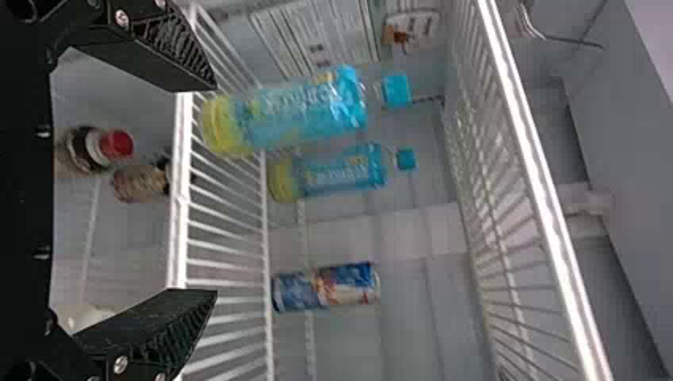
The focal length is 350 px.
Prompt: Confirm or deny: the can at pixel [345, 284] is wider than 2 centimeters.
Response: Yes

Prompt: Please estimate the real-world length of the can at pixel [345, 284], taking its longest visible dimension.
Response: About 13.4 centimeters

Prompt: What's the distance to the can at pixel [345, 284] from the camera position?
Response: About 41.1 centimeters

